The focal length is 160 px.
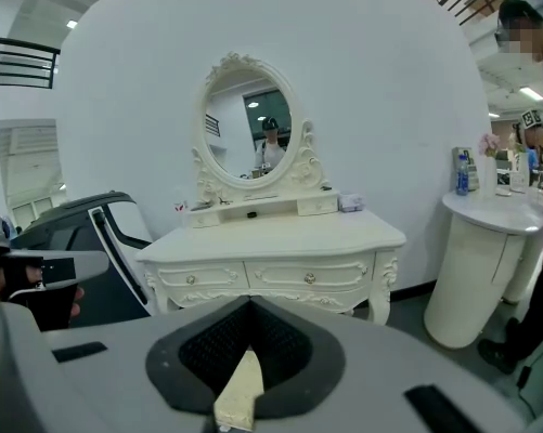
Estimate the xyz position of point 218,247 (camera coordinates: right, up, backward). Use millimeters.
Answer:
(-178, -106, -528)

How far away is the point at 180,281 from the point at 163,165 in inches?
21.76

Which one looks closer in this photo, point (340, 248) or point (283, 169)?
point (340, 248)

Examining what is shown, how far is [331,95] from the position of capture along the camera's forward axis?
65.5 cm

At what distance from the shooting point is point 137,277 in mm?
631

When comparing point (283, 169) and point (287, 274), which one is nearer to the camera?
point (287, 274)

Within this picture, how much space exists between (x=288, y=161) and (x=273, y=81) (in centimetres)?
40.1

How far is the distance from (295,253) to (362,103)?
764mm

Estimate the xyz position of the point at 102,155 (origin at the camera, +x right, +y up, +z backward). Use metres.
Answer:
(-0.944, 0.359, -0.607)

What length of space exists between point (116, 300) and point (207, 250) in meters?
0.54

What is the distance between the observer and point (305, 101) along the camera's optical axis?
67.4cm

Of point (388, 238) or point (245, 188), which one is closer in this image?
point (388, 238)

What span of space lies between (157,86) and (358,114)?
0.94 meters

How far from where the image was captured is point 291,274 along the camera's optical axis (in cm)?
48.2

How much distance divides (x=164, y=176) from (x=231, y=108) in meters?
0.49

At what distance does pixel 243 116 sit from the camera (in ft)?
2.45

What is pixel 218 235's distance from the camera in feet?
2.09

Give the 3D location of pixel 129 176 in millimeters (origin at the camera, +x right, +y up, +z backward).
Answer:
(-744, 216, -663)

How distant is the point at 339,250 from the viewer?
0.42 meters

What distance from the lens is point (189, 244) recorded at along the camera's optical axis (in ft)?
1.92

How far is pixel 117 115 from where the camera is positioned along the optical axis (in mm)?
544
